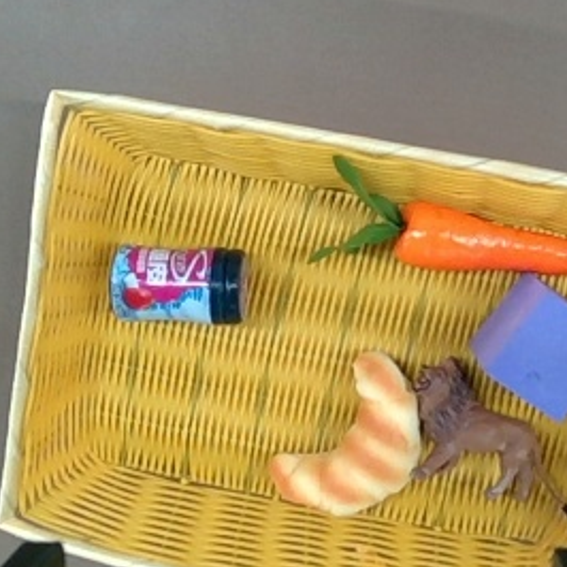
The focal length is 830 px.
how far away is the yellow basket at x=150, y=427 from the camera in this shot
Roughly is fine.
around 56 cm
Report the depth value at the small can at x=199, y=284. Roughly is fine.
around 50 cm
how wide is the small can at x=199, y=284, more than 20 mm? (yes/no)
yes
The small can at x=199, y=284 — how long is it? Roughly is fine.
around 8 cm
